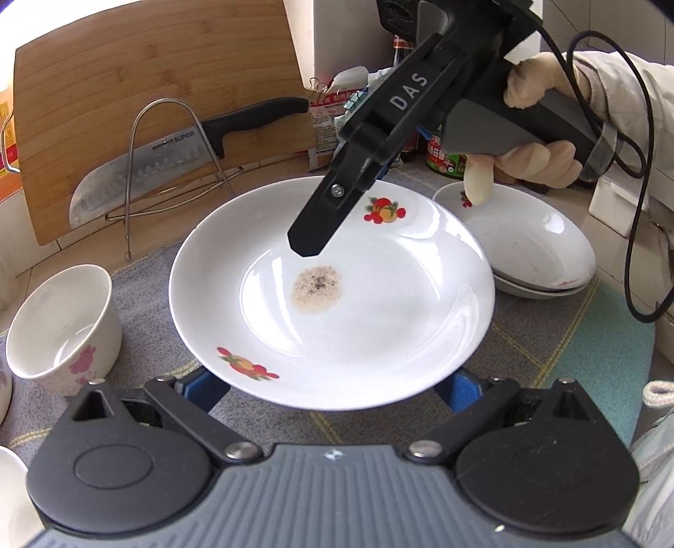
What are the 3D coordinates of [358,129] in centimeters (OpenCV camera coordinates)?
(0.9, -5.3, 9.9)

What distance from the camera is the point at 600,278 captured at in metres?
0.26

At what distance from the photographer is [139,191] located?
0.871 feet

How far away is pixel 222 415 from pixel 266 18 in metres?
0.42

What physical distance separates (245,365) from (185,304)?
0.04 metres

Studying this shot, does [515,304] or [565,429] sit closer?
[565,429]

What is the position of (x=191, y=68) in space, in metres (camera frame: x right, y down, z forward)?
(-0.156, -0.235, 0.258)

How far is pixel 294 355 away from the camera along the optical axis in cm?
14.7

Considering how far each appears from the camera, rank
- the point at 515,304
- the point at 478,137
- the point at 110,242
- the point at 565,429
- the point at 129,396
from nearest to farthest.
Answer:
the point at 565,429, the point at 129,396, the point at 478,137, the point at 515,304, the point at 110,242

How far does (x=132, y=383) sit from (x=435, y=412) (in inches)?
7.82

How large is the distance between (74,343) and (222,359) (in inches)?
7.44

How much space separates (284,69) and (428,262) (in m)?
0.31

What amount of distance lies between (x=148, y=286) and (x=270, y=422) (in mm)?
172

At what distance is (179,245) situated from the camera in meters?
0.29

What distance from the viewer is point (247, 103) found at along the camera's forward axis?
0.30m

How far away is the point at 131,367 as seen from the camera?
186mm

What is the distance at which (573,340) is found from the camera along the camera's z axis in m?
0.20

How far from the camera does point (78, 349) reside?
5.41 inches

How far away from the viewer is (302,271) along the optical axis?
0.616 ft

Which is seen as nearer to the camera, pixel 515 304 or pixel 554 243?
pixel 515 304

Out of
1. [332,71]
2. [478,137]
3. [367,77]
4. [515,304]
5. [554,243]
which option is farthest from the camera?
[332,71]

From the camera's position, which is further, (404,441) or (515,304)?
(515,304)

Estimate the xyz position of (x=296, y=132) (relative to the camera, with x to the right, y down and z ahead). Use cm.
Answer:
(-4.5, -18.1, 34.4)
